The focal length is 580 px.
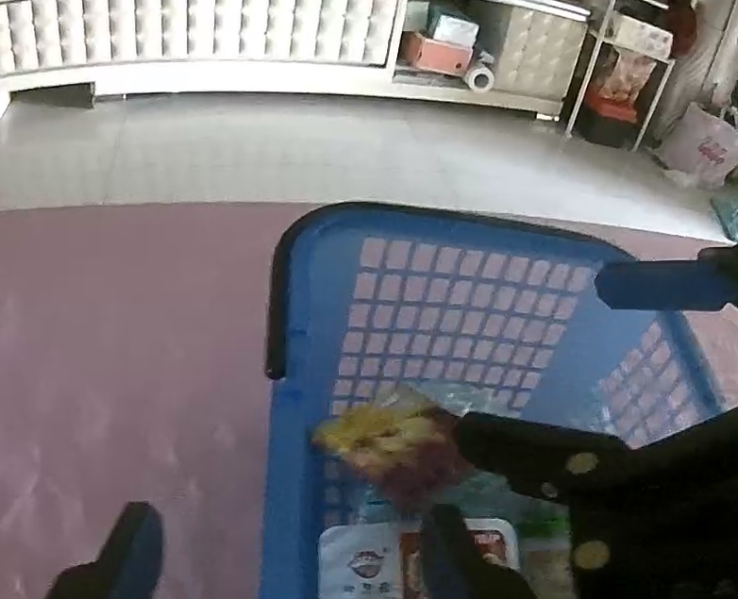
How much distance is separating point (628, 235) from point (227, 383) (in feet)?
1.32

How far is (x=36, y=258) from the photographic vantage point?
0.35 meters

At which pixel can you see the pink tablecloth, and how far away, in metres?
(53,391), 0.280 metres

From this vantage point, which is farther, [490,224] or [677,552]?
[490,224]

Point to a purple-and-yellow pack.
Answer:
(393, 447)

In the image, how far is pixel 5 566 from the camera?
20.6 cm

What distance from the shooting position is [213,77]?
140.4cm

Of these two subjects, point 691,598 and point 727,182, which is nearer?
point 691,598

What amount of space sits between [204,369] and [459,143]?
133.5cm

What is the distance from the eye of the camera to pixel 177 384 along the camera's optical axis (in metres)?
0.30

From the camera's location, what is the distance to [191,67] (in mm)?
1363

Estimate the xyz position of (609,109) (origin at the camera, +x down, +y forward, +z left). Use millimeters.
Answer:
(-605, 1651, -768)

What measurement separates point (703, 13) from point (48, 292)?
6.488 ft

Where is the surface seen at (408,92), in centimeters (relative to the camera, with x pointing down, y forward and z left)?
(-58.8, 157.7, -12.3)

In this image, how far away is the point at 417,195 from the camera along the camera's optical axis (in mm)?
1303

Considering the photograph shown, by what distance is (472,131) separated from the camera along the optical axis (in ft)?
5.22

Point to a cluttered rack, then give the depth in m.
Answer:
(638, 13), 1.457 m

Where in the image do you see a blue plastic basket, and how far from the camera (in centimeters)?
(279, 466), 14.7 centimeters

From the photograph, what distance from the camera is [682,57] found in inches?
61.79

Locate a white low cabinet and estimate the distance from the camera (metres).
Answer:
[279,23], 1.350 metres

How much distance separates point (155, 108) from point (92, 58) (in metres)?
0.22

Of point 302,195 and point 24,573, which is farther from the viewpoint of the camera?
point 302,195
